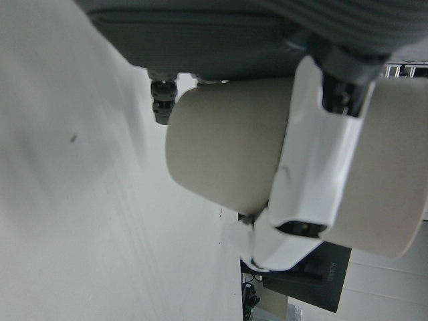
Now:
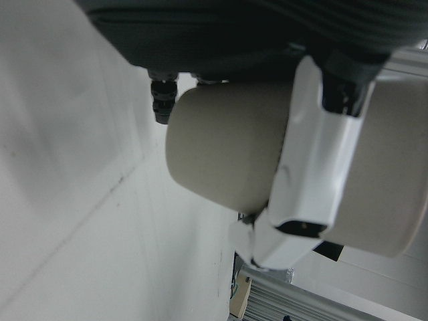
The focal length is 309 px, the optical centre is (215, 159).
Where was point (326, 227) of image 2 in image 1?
on the gripper
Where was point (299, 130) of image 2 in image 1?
moved
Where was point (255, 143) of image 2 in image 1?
moved
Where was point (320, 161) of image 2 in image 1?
moved
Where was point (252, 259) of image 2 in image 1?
on the gripper
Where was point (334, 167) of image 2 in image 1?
moved
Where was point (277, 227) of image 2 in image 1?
on the gripper
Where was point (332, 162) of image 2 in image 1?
moved
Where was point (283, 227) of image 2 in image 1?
on the gripper
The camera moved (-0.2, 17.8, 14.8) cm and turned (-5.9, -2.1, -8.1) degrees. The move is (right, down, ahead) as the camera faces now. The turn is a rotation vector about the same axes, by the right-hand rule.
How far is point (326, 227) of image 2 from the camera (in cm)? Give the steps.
In image 1: it moves with the camera, so can't triangulate
Depth ≈ 8.4 cm
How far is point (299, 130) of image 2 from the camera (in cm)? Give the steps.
In image 1: it moved, so can't triangulate
Depth ≈ 7.9 cm
